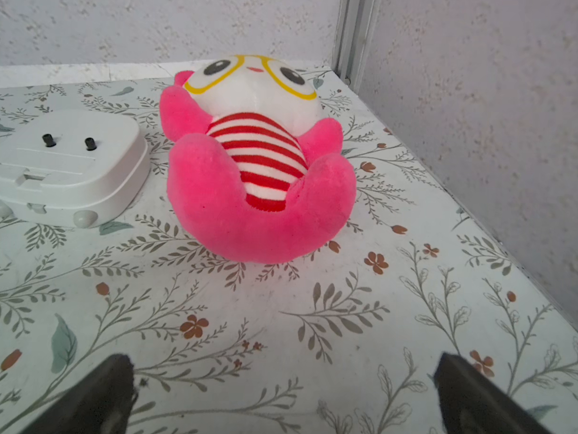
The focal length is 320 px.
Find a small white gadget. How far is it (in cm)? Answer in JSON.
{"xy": [68, 166], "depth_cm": 21.7}
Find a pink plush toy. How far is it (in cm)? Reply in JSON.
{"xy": [258, 162], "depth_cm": 19.2}
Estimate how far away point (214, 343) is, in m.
0.180
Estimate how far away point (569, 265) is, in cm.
25.8
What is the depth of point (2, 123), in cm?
31.5
